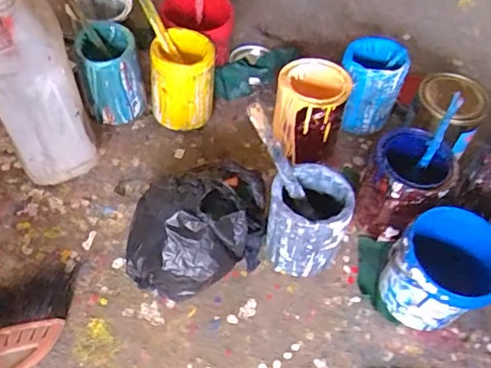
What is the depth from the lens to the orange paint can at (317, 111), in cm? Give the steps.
Edge pixels: (312, 57), (312, 162)
Physical size across the line of sight ≈ 16.8 cm
Apparent size = 162 − 57 = 105 px
Focal length ≈ 500 px
Distance from the camera = focal length × physical size / apparent size = 500 × 16.8 / 105 = 80.0 cm
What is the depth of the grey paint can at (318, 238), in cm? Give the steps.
Edge pixels: (310, 163), (310, 276)
Physical size across the line of sight ≈ 15.4 cm
Apparent size = 276 − 163 = 113 px
Distance from the camera = focal length × physical size / apparent size = 500 × 15.4 / 113 = 68.1 cm
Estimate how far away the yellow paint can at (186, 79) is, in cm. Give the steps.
Edge pixels: (182, 28), (182, 131)
Physical size across the line of sight ≈ 17.1 cm
Apparent size = 131 − 28 = 103 px
Distance from the camera = focal length × physical size / apparent size = 500 × 17.1 / 103 = 83.0 cm
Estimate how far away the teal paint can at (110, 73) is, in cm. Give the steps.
Edge pixels: (98, 20), (120, 125)
Physical size across the line of sight ≈ 17.7 cm
Apparent size = √((120 − 98)² + (125 − 20)²) = 107 px
Distance from the camera = focal length × physical size / apparent size = 500 × 17.7 / 107 = 82.7 cm
